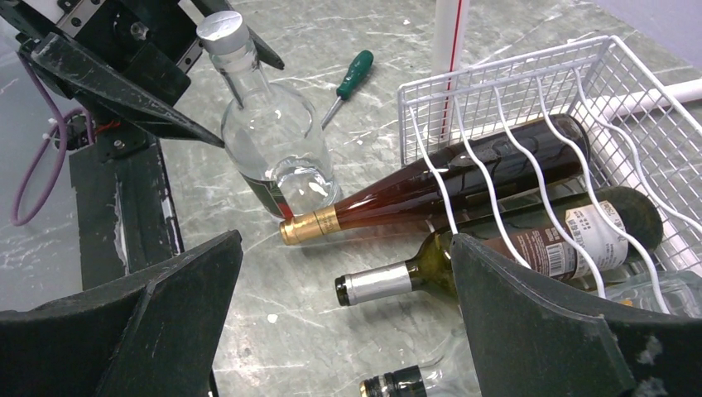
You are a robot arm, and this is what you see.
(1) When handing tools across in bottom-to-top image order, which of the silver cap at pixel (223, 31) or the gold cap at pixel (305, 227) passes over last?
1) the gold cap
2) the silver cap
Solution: 2
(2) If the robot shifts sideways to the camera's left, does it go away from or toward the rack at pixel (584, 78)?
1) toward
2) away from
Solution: 2
